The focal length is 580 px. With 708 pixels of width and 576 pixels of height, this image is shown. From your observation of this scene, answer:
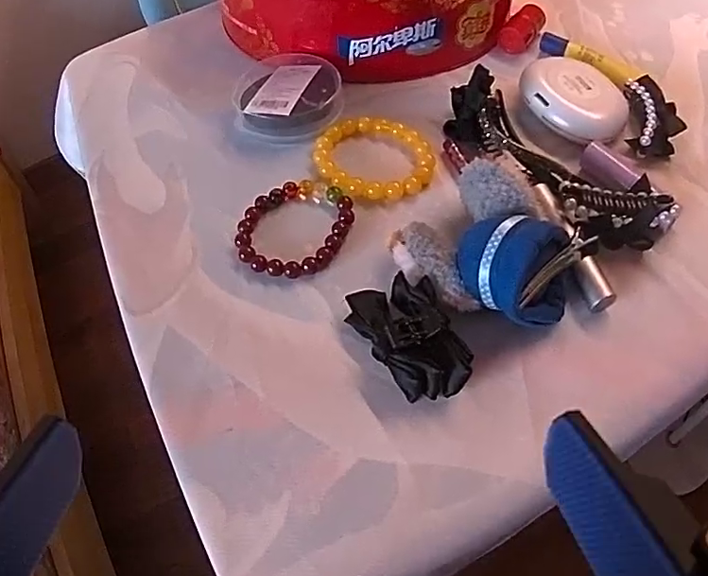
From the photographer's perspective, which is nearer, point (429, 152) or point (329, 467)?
point (329, 467)

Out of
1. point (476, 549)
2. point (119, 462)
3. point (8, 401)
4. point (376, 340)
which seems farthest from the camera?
point (119, 462)

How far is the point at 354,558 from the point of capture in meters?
0.244

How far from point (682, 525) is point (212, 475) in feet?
0.767

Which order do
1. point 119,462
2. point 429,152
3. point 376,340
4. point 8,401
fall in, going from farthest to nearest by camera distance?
point 119,462 > point 8,401 > point 429,152 > point 376,340

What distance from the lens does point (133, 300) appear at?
1.058ft

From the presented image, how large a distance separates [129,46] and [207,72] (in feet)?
0.328

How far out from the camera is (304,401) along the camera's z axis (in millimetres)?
288

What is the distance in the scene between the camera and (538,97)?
370 millimetres

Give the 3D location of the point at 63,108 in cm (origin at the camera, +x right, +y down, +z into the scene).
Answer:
(-25.3, -15.7, 44.6)

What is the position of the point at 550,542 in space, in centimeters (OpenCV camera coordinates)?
(34.8, 44.4, 90.5)

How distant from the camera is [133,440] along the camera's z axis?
1.007 m

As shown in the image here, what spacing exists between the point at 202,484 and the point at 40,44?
1205mm

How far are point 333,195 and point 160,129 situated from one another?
0.152 m

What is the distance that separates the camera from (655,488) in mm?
84

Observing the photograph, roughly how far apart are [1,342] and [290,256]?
2.305 ft

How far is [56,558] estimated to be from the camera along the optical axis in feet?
1.935

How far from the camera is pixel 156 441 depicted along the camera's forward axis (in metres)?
1.007

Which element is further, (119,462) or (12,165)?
(12,165)

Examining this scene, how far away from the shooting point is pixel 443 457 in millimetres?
269

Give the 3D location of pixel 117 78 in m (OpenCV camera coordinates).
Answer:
(-0.199, -0.178, 0.440)

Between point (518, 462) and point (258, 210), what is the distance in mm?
208

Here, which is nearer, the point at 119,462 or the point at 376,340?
the point at 376,340
